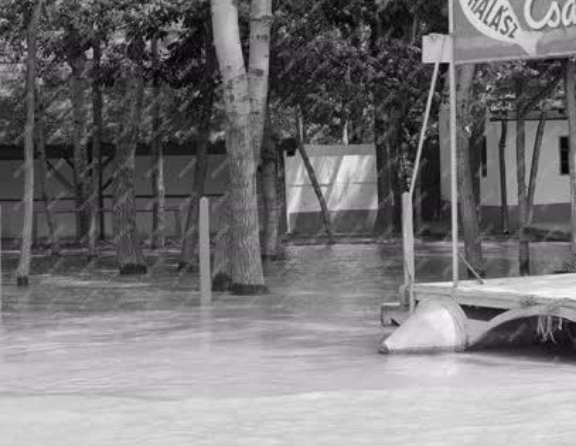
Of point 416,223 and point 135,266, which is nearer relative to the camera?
point 135,266

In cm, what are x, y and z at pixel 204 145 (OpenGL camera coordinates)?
(-160, 149, -2902)

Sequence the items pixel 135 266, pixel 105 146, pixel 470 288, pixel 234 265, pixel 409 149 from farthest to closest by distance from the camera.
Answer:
1. pixel 409 149
2. pixel 105 146
3. pixel 135 266
4. pixel 234 265
5. pixel 470 288

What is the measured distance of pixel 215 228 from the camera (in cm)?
3750

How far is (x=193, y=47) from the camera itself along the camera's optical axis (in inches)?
1045

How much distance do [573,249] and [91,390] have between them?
521 inches

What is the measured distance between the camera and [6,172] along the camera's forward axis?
37301mm

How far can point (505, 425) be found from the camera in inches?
410

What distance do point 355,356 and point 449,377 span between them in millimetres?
1706

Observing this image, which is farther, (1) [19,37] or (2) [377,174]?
(2) [377,174]

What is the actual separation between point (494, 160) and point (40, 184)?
1148 cm

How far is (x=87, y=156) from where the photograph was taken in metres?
36.4

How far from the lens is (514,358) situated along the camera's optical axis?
14.0 m

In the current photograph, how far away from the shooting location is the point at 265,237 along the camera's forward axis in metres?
29.9

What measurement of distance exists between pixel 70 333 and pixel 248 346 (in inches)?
107

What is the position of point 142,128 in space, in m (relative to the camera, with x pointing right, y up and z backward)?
(-3.36, 2.19, -34.93)

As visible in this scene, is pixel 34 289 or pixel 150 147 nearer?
pixel 34 289

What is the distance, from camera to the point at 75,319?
1896 centimetres

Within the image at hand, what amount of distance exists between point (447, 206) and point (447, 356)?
26.9m

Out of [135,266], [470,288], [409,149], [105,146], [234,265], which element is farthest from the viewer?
[409,149]

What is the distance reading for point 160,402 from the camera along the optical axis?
1182cm

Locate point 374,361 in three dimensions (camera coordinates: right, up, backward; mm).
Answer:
(792, -1272, -13908)

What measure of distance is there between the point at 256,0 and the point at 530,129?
1728 cm
